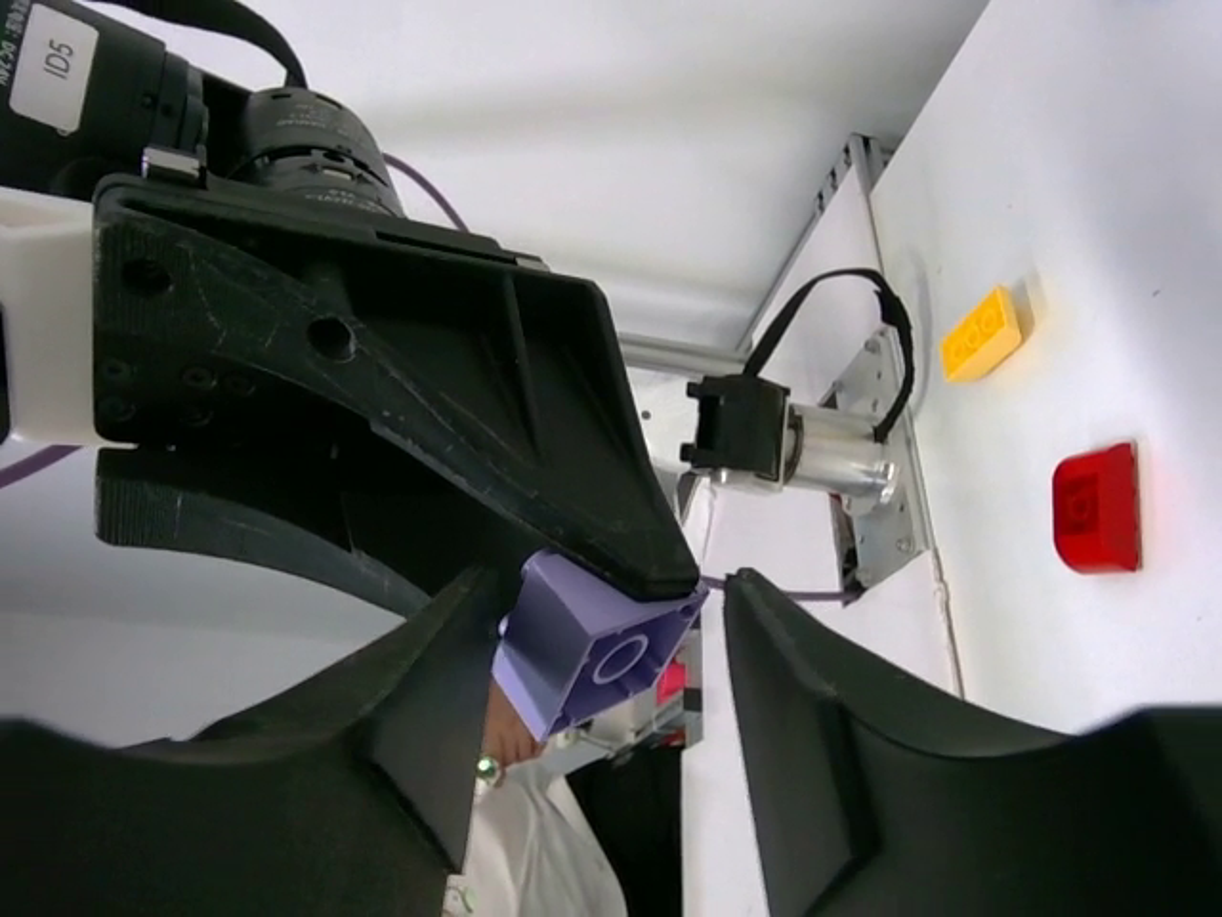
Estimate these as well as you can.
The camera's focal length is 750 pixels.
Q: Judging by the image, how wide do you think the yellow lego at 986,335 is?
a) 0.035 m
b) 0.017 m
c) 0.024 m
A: a
